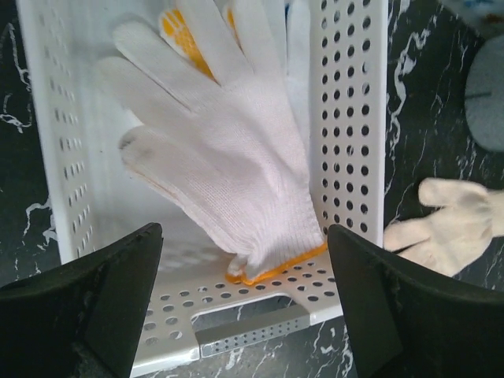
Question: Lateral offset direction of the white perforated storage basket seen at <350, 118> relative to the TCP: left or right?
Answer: right

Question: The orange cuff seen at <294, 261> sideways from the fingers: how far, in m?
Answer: right: 0.040 meters

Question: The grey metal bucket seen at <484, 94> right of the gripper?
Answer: yes

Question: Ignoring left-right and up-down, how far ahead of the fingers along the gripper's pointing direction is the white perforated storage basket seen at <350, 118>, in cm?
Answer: roughly 11.8 centimeters

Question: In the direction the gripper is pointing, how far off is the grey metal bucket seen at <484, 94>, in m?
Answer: roughly 0.219 meters

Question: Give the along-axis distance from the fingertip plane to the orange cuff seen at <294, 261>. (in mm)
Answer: roughly 35 millimeters

